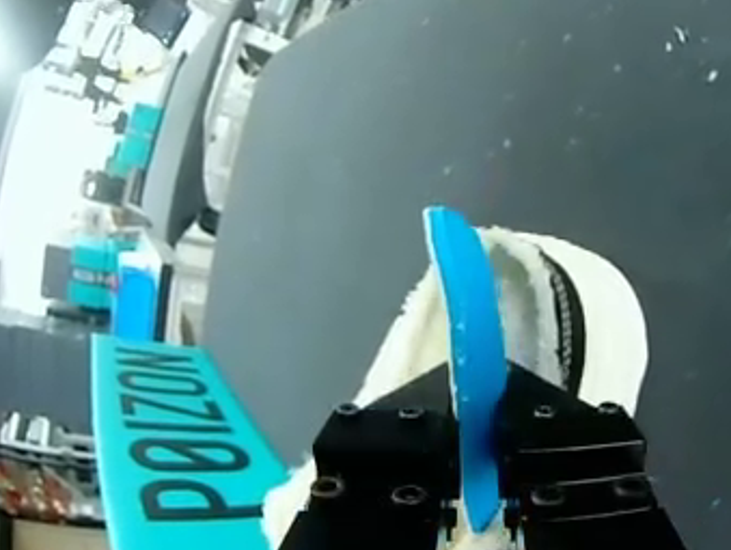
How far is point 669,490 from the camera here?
121mm

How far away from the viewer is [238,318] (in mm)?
477

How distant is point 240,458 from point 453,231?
1.054ft

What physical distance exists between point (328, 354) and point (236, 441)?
0.15 m

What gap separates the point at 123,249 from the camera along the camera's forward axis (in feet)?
5.74

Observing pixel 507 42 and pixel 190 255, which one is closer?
pixel 507 42

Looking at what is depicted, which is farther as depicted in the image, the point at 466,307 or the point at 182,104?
the point at 182,104

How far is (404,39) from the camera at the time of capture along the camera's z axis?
0.955ft

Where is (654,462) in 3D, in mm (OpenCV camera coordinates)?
(95, 71, 127)

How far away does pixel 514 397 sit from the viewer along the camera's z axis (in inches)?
3.68

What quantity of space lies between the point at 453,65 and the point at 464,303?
19.3cm

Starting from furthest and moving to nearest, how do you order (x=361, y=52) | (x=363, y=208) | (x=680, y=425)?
(x=361, y=52)
(x=363, y=208)
(x=680, y=425)

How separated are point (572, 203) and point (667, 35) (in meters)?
0.08

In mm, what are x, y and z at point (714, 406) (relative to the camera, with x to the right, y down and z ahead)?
(109, 49, 112)

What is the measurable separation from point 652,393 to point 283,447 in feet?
0.98

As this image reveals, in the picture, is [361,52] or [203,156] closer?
[361,52]

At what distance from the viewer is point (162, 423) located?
36.3cm

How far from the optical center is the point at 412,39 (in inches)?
11.09

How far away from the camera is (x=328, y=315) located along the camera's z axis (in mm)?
316

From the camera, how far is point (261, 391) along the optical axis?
1.330 ft

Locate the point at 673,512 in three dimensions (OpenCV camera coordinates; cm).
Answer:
(9.9, 9.0, 11.8)

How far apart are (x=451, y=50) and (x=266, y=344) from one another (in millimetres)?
289

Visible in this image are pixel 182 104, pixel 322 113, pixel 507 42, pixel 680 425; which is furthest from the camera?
pixel 182 104
